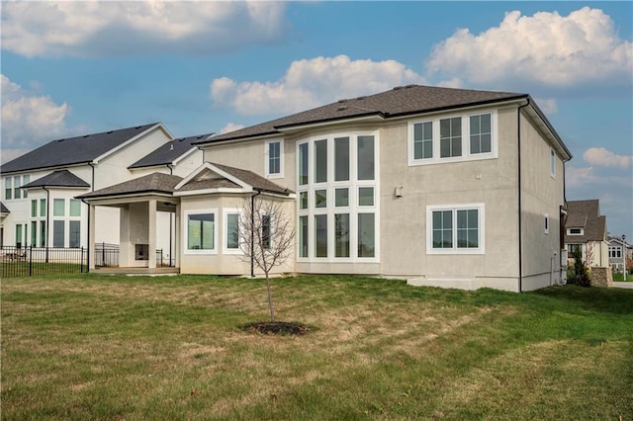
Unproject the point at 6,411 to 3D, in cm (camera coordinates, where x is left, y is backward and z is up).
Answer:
(296, -519, -192)

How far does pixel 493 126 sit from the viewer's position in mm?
17703

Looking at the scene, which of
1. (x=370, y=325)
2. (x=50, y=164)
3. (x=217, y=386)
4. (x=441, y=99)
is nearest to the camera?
(x=217, y=386)

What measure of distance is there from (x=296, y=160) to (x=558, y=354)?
1433 centimetres

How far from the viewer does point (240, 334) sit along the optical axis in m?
9.35

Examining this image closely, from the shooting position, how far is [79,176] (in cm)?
3250

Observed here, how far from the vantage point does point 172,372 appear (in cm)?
678

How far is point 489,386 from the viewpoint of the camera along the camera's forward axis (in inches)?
263

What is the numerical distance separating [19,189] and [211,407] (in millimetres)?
34896

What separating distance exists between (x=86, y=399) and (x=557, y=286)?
21.0 metres

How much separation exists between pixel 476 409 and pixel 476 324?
5788 mm

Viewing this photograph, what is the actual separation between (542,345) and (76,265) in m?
24.7

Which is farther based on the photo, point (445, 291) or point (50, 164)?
point (50, 164)

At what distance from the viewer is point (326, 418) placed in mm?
5363

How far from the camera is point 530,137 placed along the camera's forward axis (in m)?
19.3

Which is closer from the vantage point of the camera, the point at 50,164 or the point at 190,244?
the point at 190,244

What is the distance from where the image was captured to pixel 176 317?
35.7 feet

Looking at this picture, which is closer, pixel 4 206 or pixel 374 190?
pixel 374 190

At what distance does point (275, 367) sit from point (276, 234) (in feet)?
28.6

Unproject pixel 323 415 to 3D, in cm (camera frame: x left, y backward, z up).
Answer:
(-7, -544, -205)

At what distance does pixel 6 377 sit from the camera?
6.32 m

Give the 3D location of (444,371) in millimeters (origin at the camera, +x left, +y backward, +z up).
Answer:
(-1747, -7410, -2192)

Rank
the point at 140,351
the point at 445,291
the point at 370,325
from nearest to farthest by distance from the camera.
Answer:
the point at 140,351 < the point at 370,325 < the point at 445,291
